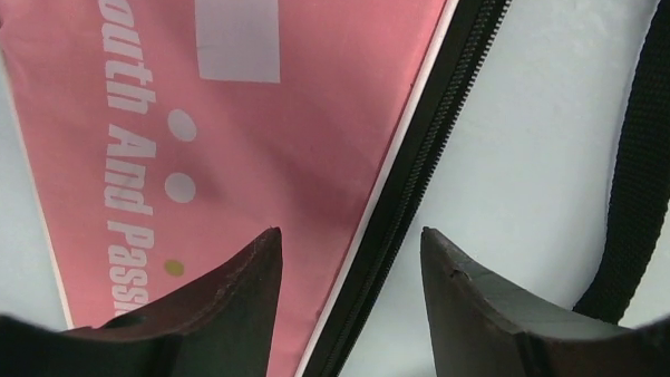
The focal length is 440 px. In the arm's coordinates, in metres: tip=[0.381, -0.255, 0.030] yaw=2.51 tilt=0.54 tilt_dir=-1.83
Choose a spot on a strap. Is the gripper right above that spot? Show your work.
Strap: pixel (667, 80)
Where the gripper would land: (353, 234)
Error right in the picture ≈ 0.090 m
Error up in the picture ≈ 0.053 m
Picture right, in the arm's axes = (cos(yaw), sin(yaw)) = (cos(2.51), sin(2.51)) = (-0.807, 0.590)
Picture up, in the arm's axes = (-sin(yaw), cos(yaw)) = (-0.590, -0.807)
Move = error right × picture right + error up × picture up = 0.090 × (-0.807, 0.590) + 0.053 × (-0.590, -0.807) = (-0.104, 0.010) m
Goal = tip + move = (0.381, -0.255) + (-0.104, 0.010) = (0.277, -0.245) m
Length of the move = √((-0.104)² + 0.010²) = 0.104 m
Lined up (within 0.02 m)? 0.104 ≥ 0.02, so no
